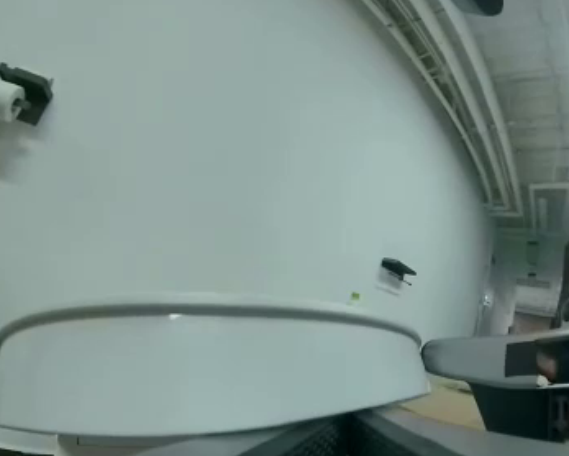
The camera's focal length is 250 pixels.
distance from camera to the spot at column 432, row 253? 1752 mm
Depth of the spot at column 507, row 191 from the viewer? 2259 mm
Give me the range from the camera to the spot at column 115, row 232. 678 mm
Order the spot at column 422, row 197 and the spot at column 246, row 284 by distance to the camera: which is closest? the spot at column 246, row 284
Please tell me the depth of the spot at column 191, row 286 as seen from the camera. 783 mm
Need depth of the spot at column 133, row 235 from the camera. 705 mm
